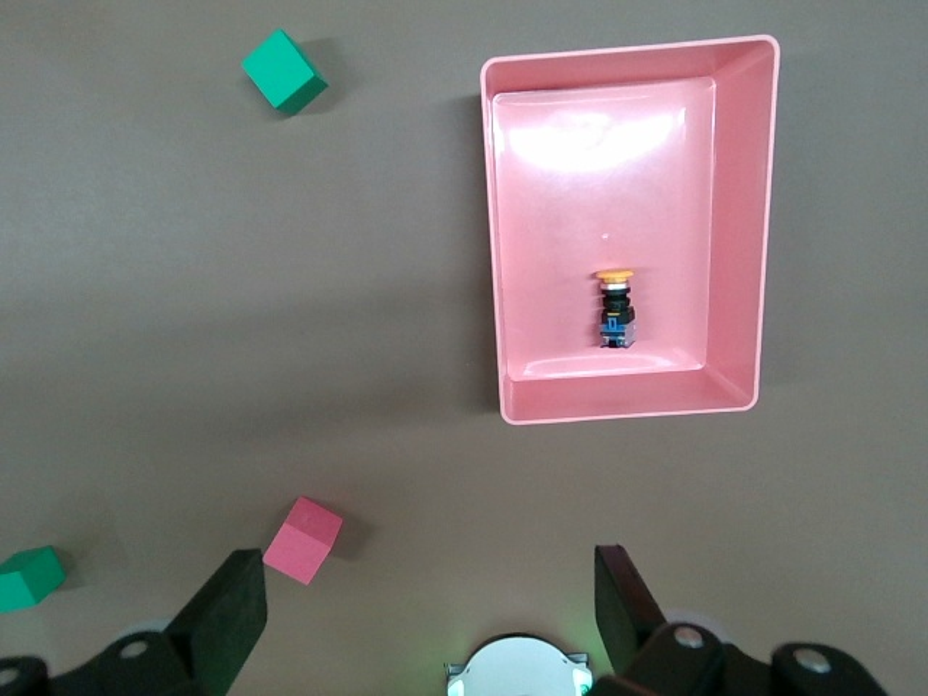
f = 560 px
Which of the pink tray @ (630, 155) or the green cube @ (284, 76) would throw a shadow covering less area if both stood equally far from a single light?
the green cube
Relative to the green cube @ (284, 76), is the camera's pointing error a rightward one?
yes
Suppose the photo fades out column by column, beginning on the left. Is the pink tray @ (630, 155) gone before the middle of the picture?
no
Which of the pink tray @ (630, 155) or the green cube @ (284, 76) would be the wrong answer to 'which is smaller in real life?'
the pink tray
